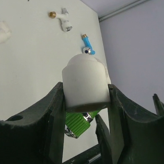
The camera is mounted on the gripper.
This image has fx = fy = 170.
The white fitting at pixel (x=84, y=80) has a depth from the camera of 12.1 cm.
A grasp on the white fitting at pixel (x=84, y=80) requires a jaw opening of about 3.5 cm.
